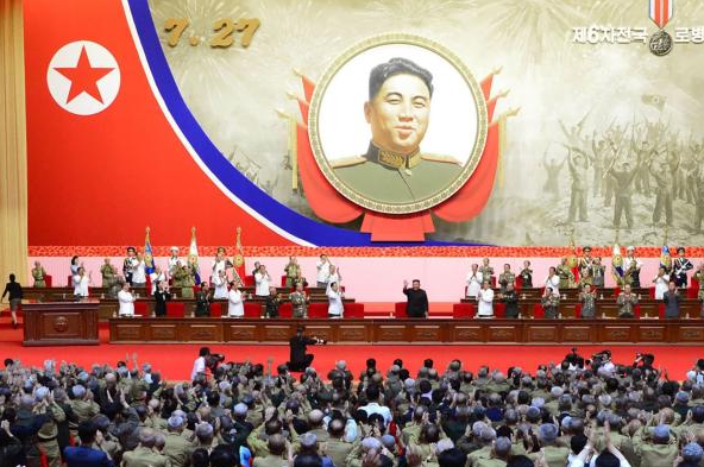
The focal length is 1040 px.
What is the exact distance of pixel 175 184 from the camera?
1958 cm

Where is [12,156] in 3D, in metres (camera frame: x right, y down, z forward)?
(-6.00, -1.36, 18.80)

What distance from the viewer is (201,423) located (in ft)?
19.4

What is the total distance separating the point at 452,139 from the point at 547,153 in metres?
1.82

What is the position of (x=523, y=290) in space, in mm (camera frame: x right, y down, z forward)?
(2942, 976, 17568)

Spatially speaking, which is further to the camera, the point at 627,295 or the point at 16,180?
the point at 16,180

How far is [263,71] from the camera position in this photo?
63.6 ft

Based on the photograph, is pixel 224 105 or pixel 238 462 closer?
pixel 238 462

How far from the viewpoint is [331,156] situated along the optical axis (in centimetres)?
1933

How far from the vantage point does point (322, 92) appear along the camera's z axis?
19237mm

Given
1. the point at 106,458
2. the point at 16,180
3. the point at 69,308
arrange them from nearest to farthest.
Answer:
the point at 106,458 → the point at 69,308 → the point at 16,180

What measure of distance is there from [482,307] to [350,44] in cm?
590

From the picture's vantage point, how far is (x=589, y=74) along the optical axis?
19.2 meters

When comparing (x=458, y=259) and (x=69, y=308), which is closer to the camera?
(x=69, y=308)

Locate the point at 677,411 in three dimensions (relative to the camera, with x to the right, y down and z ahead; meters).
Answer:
(2.34, 1.28, 7.27)

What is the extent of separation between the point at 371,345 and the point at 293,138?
5682 mm

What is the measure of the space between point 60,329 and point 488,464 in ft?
35.6

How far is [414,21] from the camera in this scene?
63.3 feet

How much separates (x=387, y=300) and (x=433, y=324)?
4.35 meters

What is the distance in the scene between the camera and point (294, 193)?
19.5m

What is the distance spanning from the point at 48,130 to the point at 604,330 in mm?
10872

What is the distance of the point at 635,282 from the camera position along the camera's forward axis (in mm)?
17587

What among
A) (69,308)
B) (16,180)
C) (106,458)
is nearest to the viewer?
(106,458)
